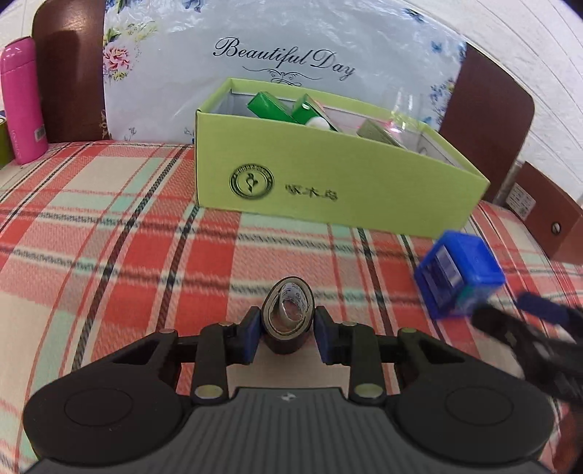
How far does the point at (294, 282) sit from the point at (250, 46), in inches?
11.1 in
Identify whichever of the plaid cloth at pixel (109, 226) and the point at (479, 317) lies farther from the camera.
the plaid cloth at pixel (109, 226)
